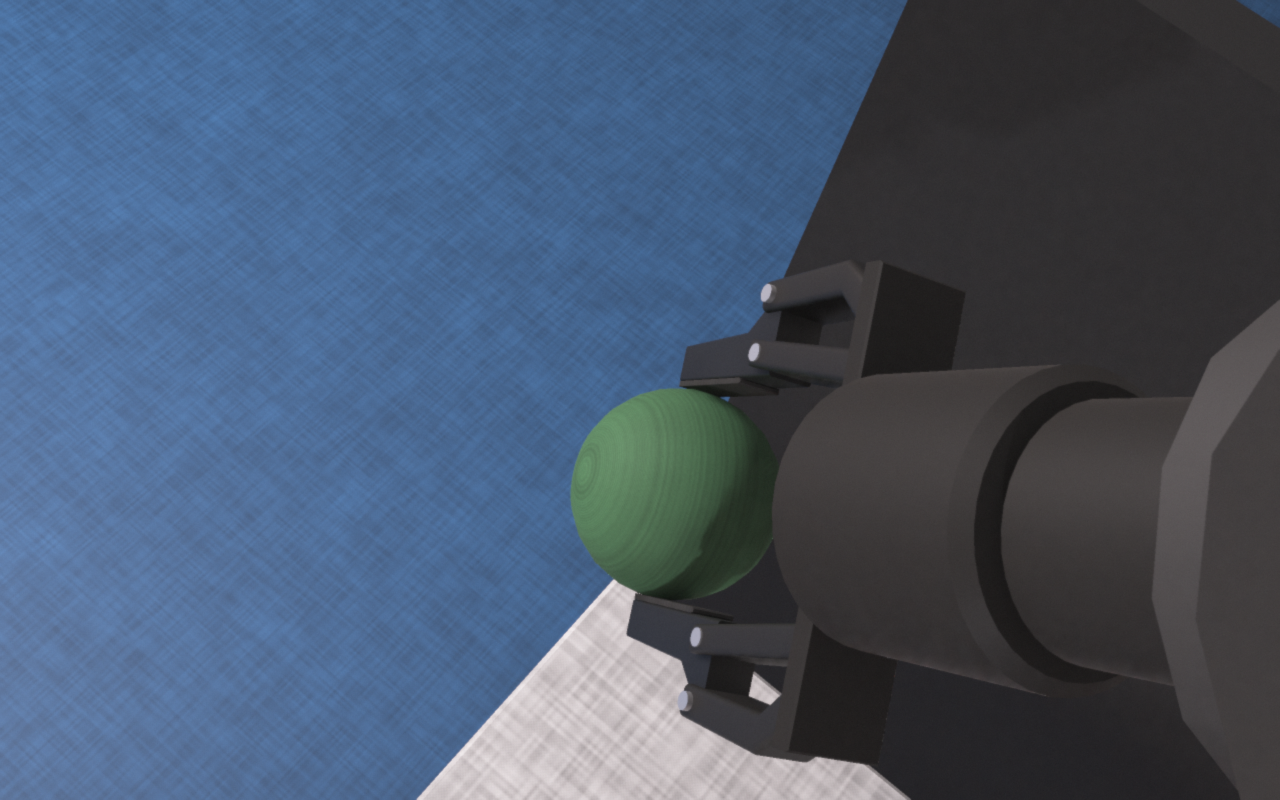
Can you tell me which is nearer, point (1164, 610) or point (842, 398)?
point (1164, 610)

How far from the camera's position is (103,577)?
1.194m

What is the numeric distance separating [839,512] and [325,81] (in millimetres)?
1351

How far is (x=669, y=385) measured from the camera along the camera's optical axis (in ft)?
4.523

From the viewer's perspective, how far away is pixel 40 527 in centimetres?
120.6

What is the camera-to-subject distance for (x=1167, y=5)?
327 mm

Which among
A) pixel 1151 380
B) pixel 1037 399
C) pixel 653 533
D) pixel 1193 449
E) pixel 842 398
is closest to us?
pixel 1193 449

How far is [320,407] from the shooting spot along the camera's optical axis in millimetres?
1305

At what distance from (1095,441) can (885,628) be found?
0.190ft

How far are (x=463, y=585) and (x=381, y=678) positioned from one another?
11.1cm

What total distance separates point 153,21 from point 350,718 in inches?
31.99

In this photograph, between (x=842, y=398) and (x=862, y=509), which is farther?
(x=842, y=398)

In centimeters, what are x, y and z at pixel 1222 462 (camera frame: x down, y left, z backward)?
(0.7, -6.4, -14.9)

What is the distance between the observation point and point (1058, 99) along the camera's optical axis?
360 mm

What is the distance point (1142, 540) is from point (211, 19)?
1490mm

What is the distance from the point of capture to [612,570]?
355 mm

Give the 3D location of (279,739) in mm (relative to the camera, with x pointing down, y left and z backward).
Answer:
(286, 304, -1152)

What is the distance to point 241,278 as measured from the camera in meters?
1.359

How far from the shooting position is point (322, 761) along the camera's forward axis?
1149 mm

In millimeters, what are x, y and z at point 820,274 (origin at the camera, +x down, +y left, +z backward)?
(-29, -42, -316)

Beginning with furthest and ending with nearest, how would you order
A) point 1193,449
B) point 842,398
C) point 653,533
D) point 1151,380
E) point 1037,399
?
point 1151,380, point 653,533, point 842,398, point 1037,399, point 1193,449

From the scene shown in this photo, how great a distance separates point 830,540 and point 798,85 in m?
1.413

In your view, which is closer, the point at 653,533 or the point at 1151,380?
the point at 653,533
